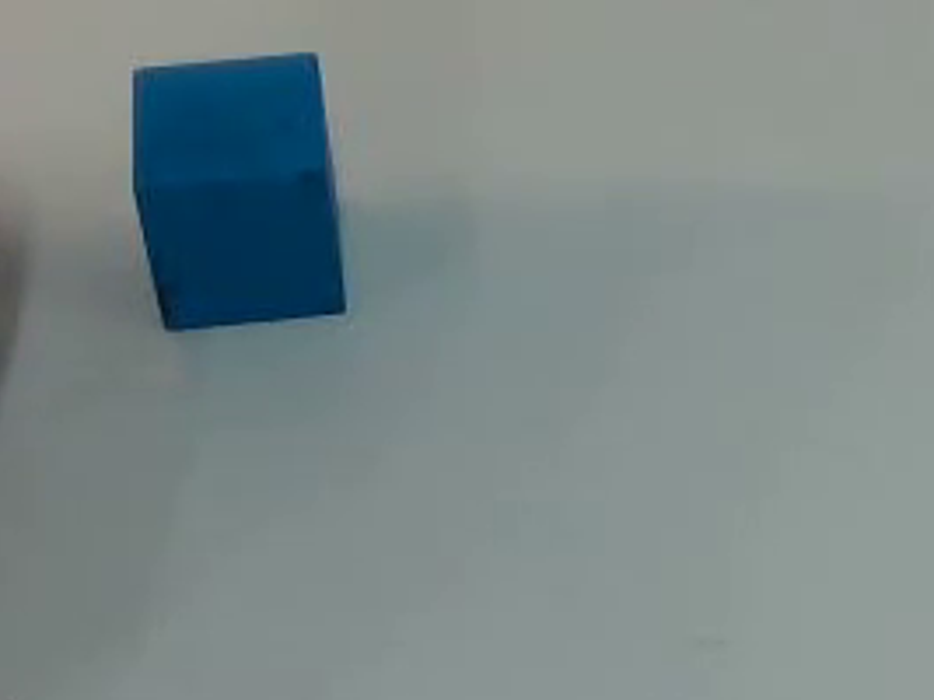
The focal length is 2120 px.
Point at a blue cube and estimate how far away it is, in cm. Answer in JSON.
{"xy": [225, 134], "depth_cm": 54.6}
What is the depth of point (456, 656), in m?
0.49
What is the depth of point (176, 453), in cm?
54.2
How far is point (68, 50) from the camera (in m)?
0.66
